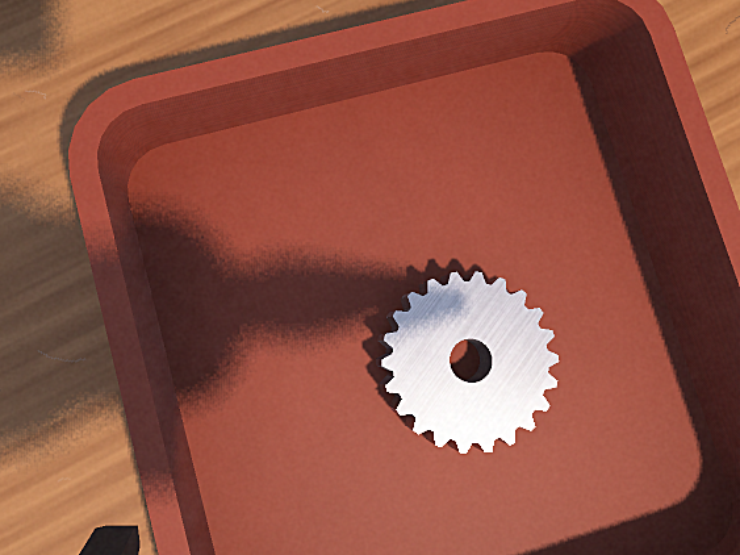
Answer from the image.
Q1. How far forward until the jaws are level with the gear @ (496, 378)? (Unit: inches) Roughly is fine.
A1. 4 inches

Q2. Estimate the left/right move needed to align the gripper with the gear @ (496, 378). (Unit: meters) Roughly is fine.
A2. 0.03 meters to the right

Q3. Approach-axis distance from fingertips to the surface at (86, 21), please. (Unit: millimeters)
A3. 153 millimeters

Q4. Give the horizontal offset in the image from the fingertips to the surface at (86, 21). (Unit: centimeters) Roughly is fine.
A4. 11 centimeters to the left

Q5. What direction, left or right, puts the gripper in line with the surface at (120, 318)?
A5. left

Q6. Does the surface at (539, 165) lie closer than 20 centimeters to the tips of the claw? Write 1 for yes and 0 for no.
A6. 1

